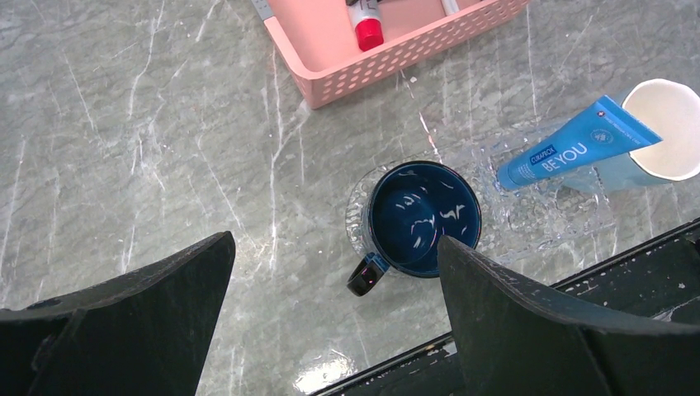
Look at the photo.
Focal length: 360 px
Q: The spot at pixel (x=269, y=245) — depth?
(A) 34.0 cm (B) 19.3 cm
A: A
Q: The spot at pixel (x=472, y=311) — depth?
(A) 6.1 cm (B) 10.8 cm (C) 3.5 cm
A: B
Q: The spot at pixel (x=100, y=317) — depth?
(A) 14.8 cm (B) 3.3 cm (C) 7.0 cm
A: C
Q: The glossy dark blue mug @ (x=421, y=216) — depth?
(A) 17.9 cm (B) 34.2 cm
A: B
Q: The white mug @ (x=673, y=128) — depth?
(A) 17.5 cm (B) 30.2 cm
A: B
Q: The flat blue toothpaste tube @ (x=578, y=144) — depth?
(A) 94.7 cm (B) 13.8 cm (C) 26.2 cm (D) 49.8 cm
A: C
